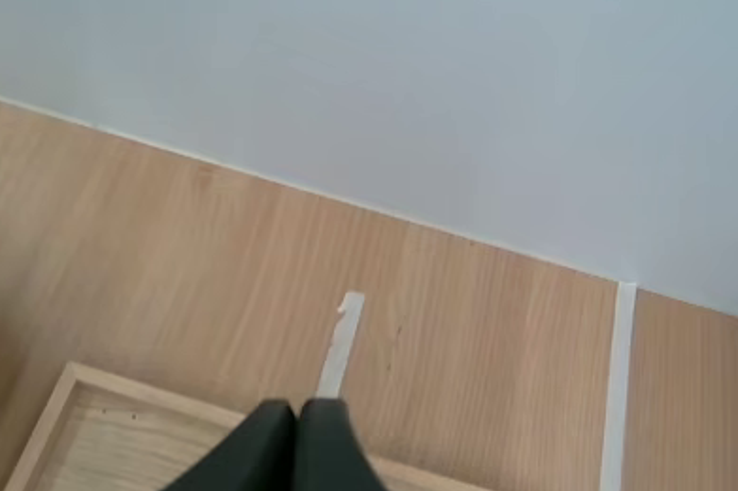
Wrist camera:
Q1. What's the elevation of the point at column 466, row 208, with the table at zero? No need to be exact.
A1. 3 centimetres

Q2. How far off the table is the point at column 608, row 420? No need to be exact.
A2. 0 centimetres

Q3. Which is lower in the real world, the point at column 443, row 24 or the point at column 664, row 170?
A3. the point at column 664, row 170

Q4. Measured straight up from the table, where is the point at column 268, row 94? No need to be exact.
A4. 8 centimetres

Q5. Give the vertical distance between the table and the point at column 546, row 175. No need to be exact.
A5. 8 centimetres

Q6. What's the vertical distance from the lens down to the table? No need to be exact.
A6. 40 centimetres

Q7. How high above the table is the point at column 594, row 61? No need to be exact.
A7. 17 centimetres

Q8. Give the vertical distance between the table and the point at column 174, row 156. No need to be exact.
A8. 0 centimetres

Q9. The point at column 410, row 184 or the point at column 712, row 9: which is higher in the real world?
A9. the point at column 712, row 9

